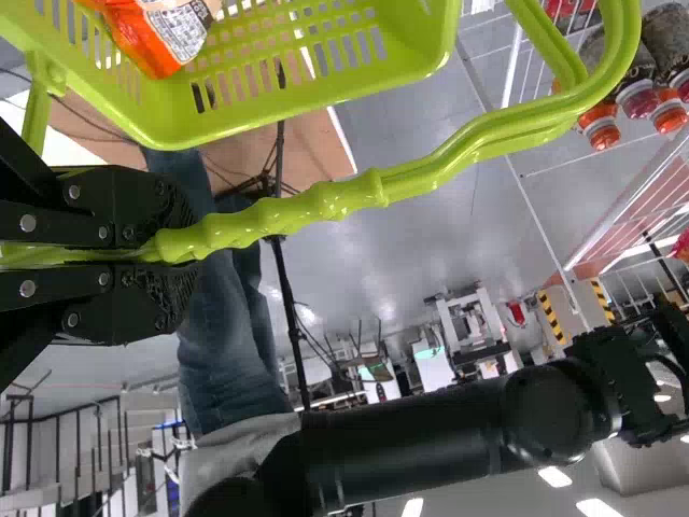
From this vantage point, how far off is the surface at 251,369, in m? Depth: 1.087 meters.
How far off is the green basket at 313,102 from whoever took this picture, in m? Estimated at 0.365 meters.
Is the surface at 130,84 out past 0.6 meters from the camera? No.
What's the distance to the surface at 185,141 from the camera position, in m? 0.368 meters, roughly.
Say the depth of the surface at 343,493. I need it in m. Close to 0.328 meters.
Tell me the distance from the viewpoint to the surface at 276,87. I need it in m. 0.371 meters, roughly.
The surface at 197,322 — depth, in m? The depth is 1.023 meters.
